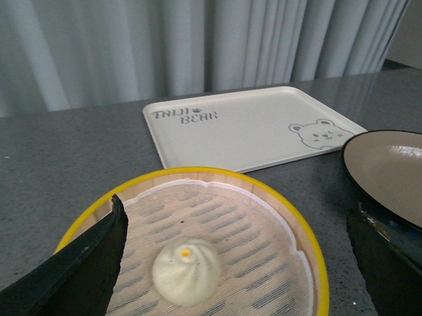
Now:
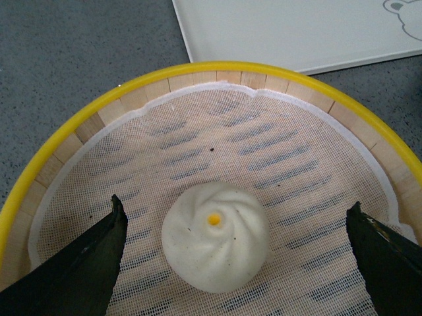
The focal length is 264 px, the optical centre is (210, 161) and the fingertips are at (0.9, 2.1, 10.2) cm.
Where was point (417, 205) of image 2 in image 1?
[304, 238]
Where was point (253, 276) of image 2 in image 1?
[212, 290]
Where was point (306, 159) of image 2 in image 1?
[243, 222]
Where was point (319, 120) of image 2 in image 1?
[248, 198]
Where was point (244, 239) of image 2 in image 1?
[204, 264]
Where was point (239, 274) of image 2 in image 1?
[202, 286]
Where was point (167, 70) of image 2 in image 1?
[152, 174]
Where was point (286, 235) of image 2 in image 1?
[233, 269]
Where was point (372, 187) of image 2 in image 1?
[283, 234]
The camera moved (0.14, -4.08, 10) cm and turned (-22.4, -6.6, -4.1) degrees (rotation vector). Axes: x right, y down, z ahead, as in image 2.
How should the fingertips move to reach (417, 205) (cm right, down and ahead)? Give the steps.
Match in image 1: (304, 238)
Lens distortion: small
Without the rotation = (304, 238) rotated by (22.4, 6.6, 4.1) degrees = (333, 141)
Shift in x = 333 − 417 = -84 px
Pixels from centre = 333 − 210 = 123 px
Depth = (focal length × move right − pixels from centre × move ahead) ÷ shift = (264 × 0.14 − 123 × 10) ÷ (-84) = (36.96 − 1230) ÷ (-84) = -1193.04 ÷ (-84) = 14.2 cm
Right of the camera ≈ 11.3 cm
Down from the camera ≈ 2.4 cm
From the fingertips = (right, down, depth) − fingertips = (11.3, 2.4, 14.2) − (0.9, 2.1, 10.2) = (10.4, 0.3, 4.0) cm
Between the fingers? no
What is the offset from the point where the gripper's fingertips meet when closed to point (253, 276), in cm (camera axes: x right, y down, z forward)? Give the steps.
Match in image 1: (212, 290)
Lens distortion: small
Without the rotation = (212, 290) rotated by (22.4, 6.6, 4.1) degrees = (236, 179)
Shift in y = 179 − 276 = -97 px
Pixels from centre = 179 − 161 = 18 px
Depth = (focal length × move down − pixels from centre × move ahead) ÷ shift = (264 × (-4.08) − 18 × 10) ÷ (-97) = (-1077.12 − 180) ÷ (-97) = -1257.12 ÷ (-97) = 13.0 cm
Right of the camera = (x − centre x) × depth ÷ focal length = (253 − 210) × 13.0 ÷ 264 = 2.1 cm
Down from the camera = (y − centre y) × depth ÷ focal length = (276 − 161) × 13.0 ÷ 264 = 5.7 cm
From the fingertips = (right, down, depth) − fingertips = (2.1, 5.7, 13.0) − (0.9, 2.1, 10.2) = (1.2, 3.6, 2.8) cm
Between the fingers? no
